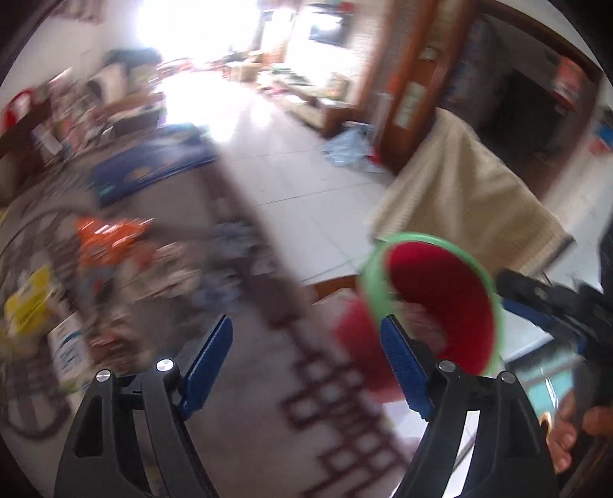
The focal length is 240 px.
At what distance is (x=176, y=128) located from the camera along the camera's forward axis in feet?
1.490

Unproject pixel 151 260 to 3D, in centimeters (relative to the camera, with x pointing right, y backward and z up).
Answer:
(-15.4, -19.7, -0.2)

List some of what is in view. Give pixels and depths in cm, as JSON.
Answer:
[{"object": "orange snack bag", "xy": [107, 241], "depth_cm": 19.7}, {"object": "patterned tablecloth", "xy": [337, 421], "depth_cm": 19.7}]

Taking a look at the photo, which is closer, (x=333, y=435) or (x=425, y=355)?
(x=425, y=355)

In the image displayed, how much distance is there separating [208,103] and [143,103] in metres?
1.394

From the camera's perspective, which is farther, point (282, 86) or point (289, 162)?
point (282, 86)

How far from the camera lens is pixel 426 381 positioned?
2.51 inches

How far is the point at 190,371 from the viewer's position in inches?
2.83

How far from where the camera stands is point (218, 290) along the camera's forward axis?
0.261 m

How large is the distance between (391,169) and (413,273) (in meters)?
2.034

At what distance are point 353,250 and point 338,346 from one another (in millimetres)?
1163

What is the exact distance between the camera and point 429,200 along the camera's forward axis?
507mm

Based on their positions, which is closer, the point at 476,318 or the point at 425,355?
the point at 425,355

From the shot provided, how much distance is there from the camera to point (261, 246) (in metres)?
0.313

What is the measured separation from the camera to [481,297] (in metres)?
0.304

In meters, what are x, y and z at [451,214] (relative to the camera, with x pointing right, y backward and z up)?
(0.337, -0.472, 0.103)

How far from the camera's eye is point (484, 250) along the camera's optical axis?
16.72 inches

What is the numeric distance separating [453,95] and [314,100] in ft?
4.827
